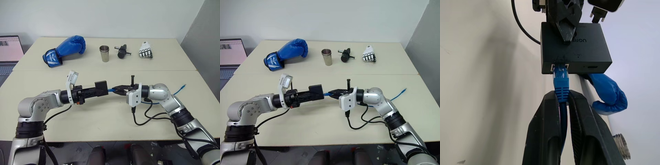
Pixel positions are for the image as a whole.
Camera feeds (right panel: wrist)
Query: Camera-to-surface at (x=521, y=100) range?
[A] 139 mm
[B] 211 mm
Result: B
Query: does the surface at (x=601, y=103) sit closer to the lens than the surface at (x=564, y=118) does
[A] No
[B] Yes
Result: A
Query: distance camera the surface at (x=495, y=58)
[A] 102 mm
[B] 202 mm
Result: B
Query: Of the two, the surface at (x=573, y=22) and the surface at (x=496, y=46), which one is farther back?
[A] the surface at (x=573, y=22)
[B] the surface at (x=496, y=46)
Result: B
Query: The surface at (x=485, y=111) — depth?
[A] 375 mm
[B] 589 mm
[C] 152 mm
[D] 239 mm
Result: C
